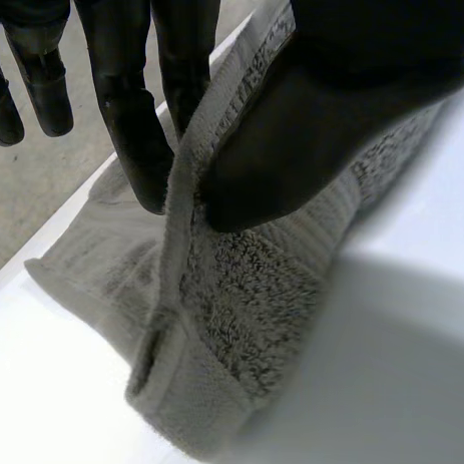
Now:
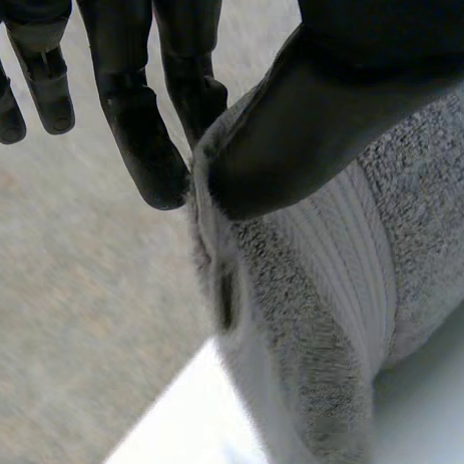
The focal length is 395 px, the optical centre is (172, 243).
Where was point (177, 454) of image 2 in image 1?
[7, 302]
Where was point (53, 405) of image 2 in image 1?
out of view
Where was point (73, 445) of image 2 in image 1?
out of view
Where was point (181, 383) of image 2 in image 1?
[33, 242]
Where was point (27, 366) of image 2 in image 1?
out of view
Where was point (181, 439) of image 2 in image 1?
[15, 289]
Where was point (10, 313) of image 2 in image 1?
out of view
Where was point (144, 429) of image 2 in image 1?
out of view
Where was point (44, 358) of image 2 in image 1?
out of view
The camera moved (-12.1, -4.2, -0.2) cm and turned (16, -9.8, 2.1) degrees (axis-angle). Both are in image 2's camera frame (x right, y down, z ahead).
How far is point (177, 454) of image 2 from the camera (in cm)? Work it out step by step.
Match in image 1: (7, 302)
Lens distortion: small
With the camera's turn undone = (7, 302) rotated by (-16, 9.8, -2.1) degrees = (76, 421)
Shift in x = 76 - 177 = -101 px
Pixels from centre = 76 - 172 = -96 px
Depth = (focal length * move right - pixels from centre * move ahead) / shift = (395 * (-12.1) - (-96) * (-0.2)) / (-101) = (-4779.5 - 19.2) / (-101) = -4798.7 / (-101) = 47.5 cm
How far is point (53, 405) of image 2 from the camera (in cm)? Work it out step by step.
Match in image 1: out of view, so can't triangulate
Estimated depth: about 59.1 cm
